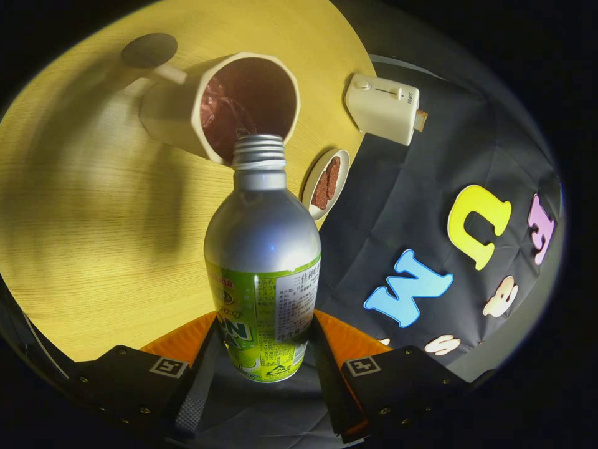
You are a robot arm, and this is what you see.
- How far away does pixel (435, 217) sit from the point where this was shot?
- Approx. 65.8 centimetres.
- Depth check: is the bottle near (263, 249) in front of the small dish near (326, 183) from the camera's point of view?
- Yes.
- Camera-wise, pixel (241, 281) or the pale toaster near (383, 108), which is closer?
- Pixel (241, 281).
- Where along the depth axis is pixel (224, 193), counting from the camera?
- Approx. 26.9 centimetres.
